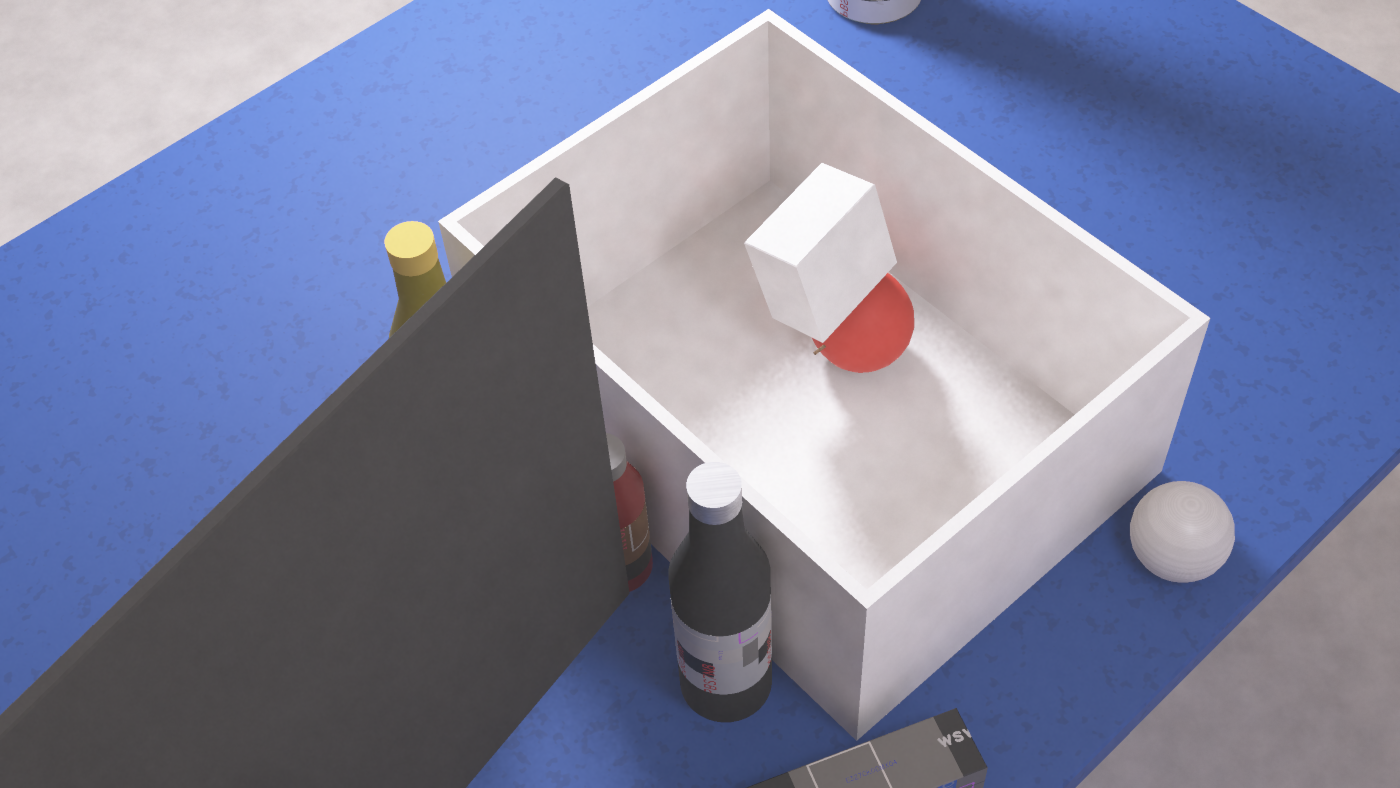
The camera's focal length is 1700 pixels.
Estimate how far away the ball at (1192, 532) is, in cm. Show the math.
True span ≈ 6.5 cm
Opposite edges: (1130, 532), (1234, 532)
Span in the image = 1234 - 1130 = 104 px
Depth = focal length · true span / span in the image = 1700 · 6.5 / 104 = 106.2 cm
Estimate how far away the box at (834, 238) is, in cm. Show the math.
True span ≈ 10.7 cm
Opposite edges: (769, 307), (877, 195)
Span in the image = √((877 - 769)² + (307 - 195)²) = 156 px
Depth = focal length · true span / span in the image = 1700 · 10.7 / 156 = 116.6 cm
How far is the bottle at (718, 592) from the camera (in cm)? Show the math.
True span ≈ 5.9 cm
Opposite edges: (670, 597), (770, 587)
Span in the image = √((770 - 670)² + (597 - 587)²) = 100 px
Depth = focal length · true span / span in the image = 1700 · 5.9 / 100 = 100.3 cm
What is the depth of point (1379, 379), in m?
1.23
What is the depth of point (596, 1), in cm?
150.9
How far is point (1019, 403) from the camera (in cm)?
122.6
